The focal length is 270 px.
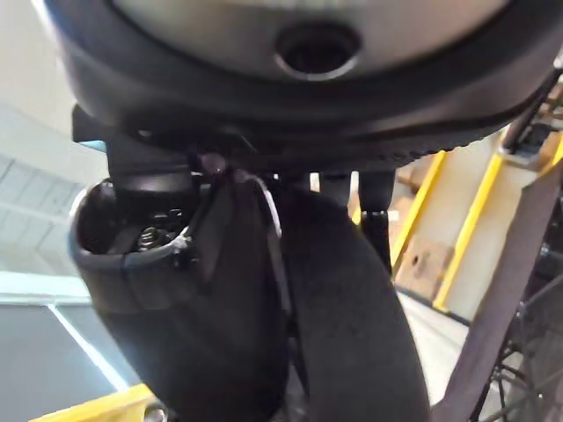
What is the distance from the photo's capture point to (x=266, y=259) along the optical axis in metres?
0.068

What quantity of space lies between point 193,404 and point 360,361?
0.136 feet

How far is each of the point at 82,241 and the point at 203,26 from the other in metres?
0.047

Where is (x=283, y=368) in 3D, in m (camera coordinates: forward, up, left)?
(0.065, -0.037, 0.001)

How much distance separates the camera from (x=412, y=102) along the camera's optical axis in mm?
54

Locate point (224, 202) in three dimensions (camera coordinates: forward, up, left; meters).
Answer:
(0.061, 0.003, 0.014)

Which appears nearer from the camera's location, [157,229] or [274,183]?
[157,229]

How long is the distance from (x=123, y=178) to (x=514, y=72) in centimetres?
8.4

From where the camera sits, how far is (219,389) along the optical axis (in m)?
0.063

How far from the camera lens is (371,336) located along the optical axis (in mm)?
59

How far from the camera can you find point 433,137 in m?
0.063

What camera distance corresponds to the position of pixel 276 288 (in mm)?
67

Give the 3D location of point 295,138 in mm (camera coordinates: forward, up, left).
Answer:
(63, 18, -2)

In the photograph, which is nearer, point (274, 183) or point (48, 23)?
point (48, 23)

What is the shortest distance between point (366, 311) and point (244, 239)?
3.3 cm

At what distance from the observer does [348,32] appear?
0.146 ft

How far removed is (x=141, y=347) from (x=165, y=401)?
1.8cm

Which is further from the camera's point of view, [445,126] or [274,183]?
[274,183]

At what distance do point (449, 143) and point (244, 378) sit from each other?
0.248 ft

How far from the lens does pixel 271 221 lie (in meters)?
0.073

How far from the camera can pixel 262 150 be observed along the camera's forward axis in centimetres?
6.6
